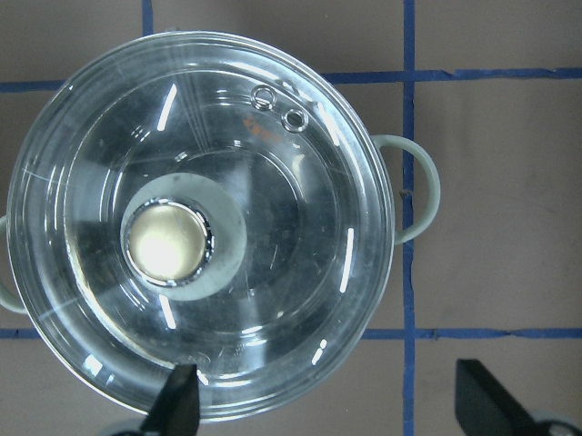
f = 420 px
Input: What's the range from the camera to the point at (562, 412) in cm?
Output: 39.6
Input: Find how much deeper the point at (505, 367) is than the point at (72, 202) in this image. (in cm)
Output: 10.3
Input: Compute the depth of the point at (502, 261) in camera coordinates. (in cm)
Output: 39.2
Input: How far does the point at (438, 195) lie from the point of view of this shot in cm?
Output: 27.5
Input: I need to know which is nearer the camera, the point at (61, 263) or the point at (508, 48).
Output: point at (61, 263)
